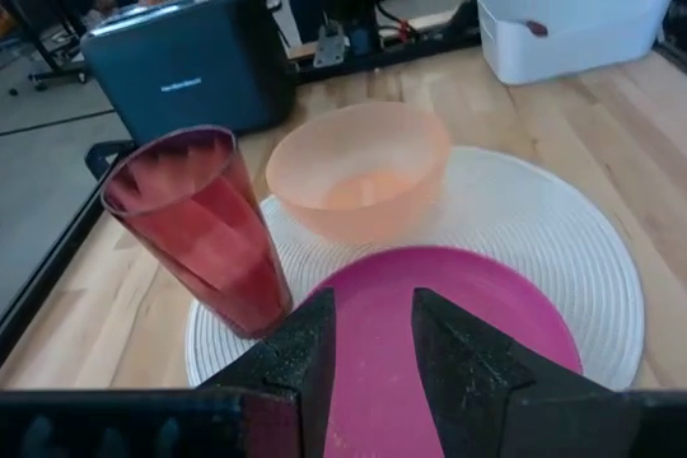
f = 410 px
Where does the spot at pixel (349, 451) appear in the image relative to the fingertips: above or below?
below
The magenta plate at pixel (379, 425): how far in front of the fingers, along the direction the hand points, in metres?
0.112 metres
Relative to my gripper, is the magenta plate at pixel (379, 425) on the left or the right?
right
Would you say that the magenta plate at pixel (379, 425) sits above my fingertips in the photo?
no
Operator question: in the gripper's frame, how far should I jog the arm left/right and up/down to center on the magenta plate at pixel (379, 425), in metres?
right by 0.017 metres, down by 0.153 metres
